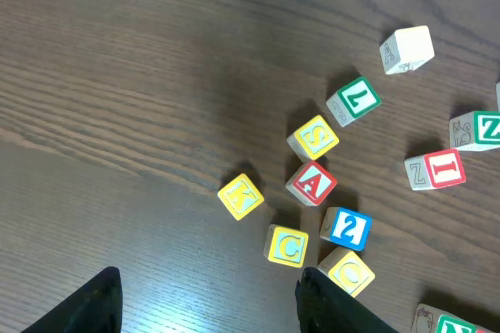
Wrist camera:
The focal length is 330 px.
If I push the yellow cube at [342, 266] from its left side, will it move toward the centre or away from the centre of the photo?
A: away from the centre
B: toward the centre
A
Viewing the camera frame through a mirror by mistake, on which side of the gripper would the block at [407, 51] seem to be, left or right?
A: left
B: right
A
